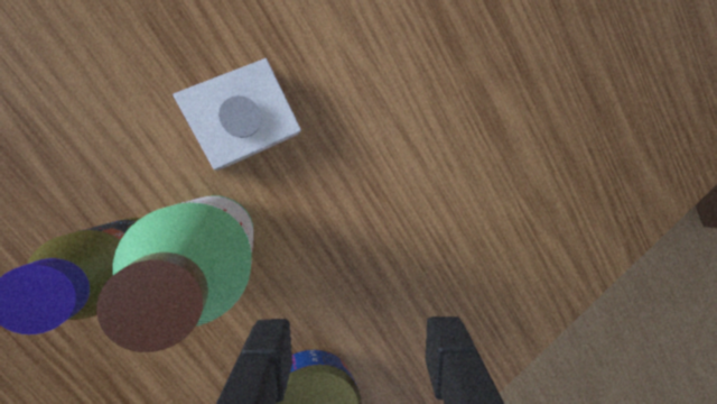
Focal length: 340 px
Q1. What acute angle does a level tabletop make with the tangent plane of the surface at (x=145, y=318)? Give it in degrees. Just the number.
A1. 0

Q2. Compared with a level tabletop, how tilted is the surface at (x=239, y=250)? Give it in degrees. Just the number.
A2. 65

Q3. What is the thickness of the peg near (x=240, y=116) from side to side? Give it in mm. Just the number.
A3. 30

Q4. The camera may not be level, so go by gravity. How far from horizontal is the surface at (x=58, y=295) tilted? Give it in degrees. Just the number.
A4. 0

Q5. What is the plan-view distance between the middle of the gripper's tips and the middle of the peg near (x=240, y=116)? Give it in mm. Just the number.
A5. 105

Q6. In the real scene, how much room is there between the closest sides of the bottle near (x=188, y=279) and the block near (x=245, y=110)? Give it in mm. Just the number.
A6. 20

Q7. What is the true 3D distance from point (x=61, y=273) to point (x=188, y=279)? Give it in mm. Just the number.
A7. 81

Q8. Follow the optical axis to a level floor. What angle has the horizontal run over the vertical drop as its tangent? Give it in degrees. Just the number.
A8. 17

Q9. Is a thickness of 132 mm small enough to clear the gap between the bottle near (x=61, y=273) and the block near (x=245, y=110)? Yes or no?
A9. no

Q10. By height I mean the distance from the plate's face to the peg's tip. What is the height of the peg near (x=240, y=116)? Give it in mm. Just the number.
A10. 7

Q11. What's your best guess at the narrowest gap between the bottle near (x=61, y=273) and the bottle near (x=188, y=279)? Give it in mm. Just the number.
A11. 7

